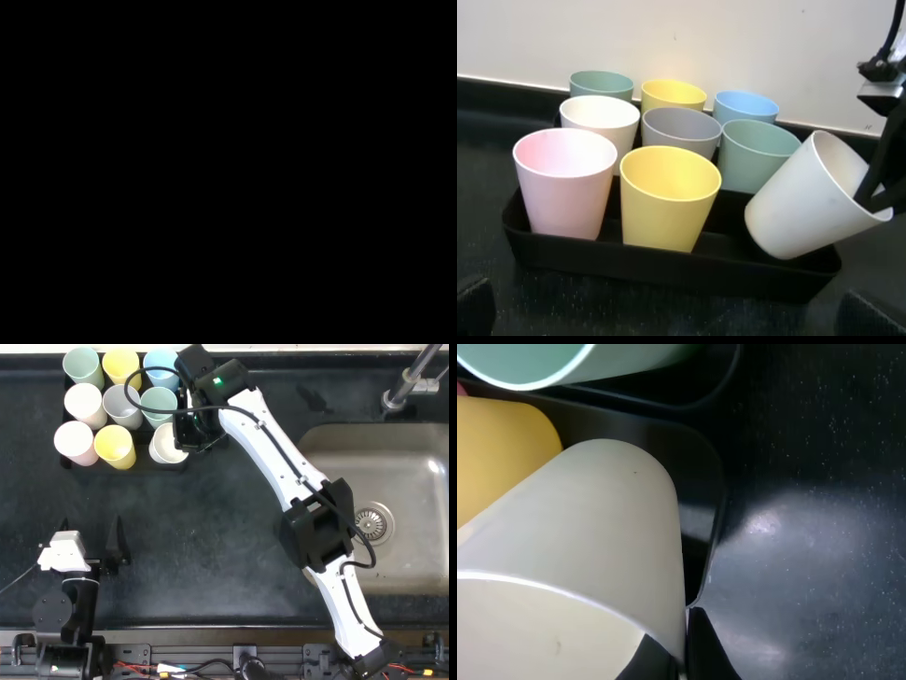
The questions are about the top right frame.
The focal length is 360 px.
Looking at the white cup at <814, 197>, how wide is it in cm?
6.8cm or so.
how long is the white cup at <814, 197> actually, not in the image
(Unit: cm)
Somewhere around 10.4cm.
